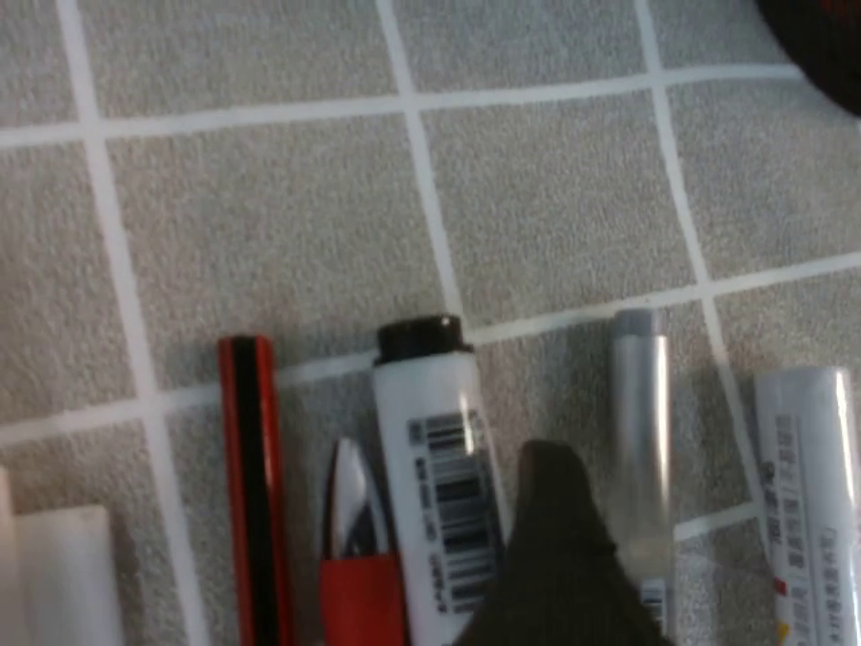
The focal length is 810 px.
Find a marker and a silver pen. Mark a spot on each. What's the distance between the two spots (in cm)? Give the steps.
Marker: pixel (450, 510), depth ~ 11.8 cm
Silver pen: pixel (641, 501), depth ~ 13.2 cm
Offset in the image plane ~ 3.1 cm
Depth offset = 13.2 - 11.8 = 1.4 cm
Distance = sqrt(offset in the image plane**2 + depth offset**2) = sqrt(3.1**2 + 1.4**2) = 3.4 cm
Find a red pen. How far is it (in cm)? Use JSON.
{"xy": [249, 403], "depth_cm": 12.0}
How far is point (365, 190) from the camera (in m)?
0.134
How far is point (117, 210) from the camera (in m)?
0.124
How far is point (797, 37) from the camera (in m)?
0.162
